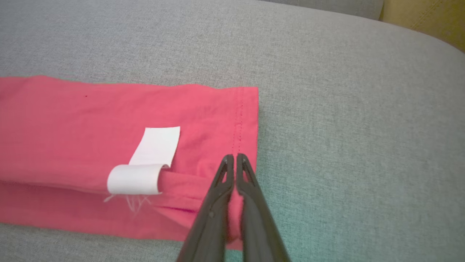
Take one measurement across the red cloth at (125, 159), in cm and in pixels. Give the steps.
Actual size ≈ 12.4 cm
Opposite edges: (121, 236), (130, 84)
Apparent size = √((130 - 121)² + (236 - 84)²) = 152 px
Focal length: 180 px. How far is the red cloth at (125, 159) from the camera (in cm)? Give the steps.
Depth = focal length × actual size / apparent size = 180 × 12.4 / 152 = 14.7 cm
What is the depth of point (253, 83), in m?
0.169
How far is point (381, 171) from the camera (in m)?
0.146
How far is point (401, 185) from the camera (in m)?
0.143
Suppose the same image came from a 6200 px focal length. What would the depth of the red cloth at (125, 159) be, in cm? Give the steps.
Depth = focal length × actual size / apparent size = 6200 × 12.4 / 152 = 505.8 cm
